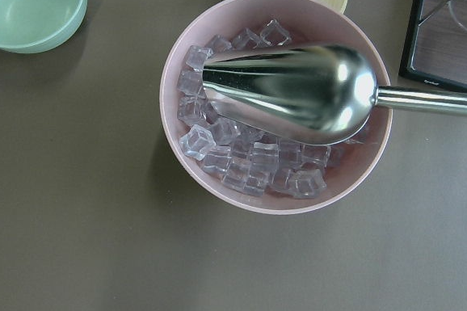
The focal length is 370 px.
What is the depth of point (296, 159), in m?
0.34
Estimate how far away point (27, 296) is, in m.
0.37
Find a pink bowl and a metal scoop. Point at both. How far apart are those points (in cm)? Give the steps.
Pink bowl: at (312, 22), depth ≈ 35.7 cm
Metal scoop: at (312, 94), depth ≈ 30.1 cm
Difference in the image plane ≈ 7.6 cm
Depth difference = 35.7 − 30.1 = 5.6 cm
Distance = √(difference in the image plane² + depth difference²) = √(7.6² + 5.6²) = 9.4 cm
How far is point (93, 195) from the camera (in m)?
0.39
